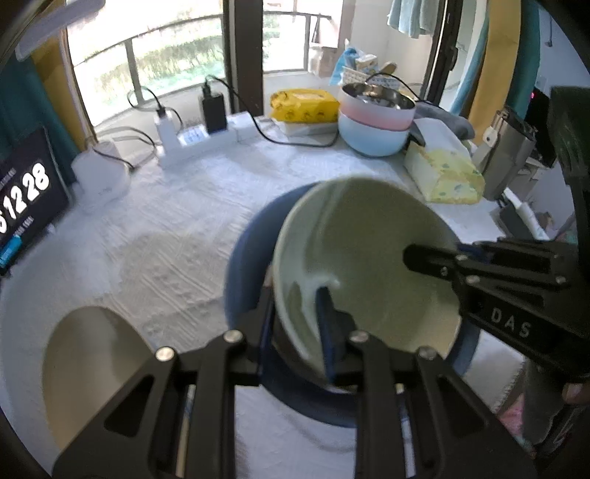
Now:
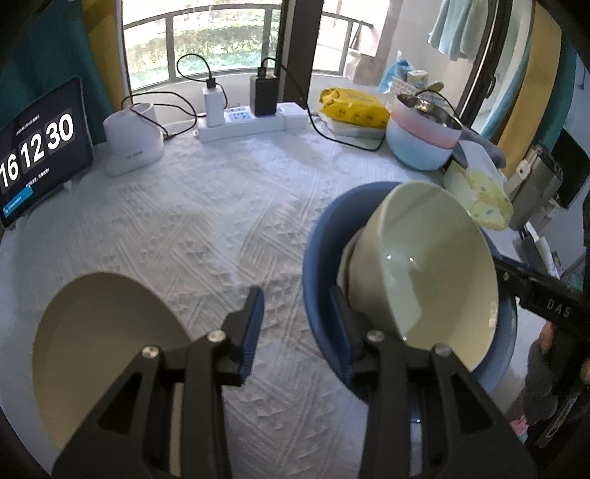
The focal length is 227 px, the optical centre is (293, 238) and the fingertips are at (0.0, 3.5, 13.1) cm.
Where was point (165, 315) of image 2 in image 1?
[137, 340]
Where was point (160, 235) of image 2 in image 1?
[131, 264]
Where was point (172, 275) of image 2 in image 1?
[144, 298]
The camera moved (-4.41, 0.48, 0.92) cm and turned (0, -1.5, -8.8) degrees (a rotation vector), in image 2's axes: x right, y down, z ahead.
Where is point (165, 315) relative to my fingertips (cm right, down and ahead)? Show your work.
Same point in image 1: (137, 340)
Lens distortion: too large to triangulate
Estimated depth ≈ 11.9 cm
Right of the camera ≈ -8.0 cm
Down from the camera ≈ 4.8 cm
Offset = (right, down, depth) − fingertips = (-8.0, 4.8, 11.9) − (0.0, 3.5, 13.1) = (-8.0, 1.3, -1.2) cm
Between the fingers? no
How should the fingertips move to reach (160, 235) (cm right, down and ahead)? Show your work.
Same point in image 1: (131, 264)
Lens distortion: too large to triangulate
Estimated depth ≈ 20.4 cm
Right of the camera ≈ -13.7 cm
Down from the camera ≈ -0.2 cm
Offset = (right, down, depth) − fingertips = (-13.7, -0.2, 20.4) − (0.0, 3.5, 13.1) = (-13.7, -3.7, 7.3) cm
Between the fingers? no
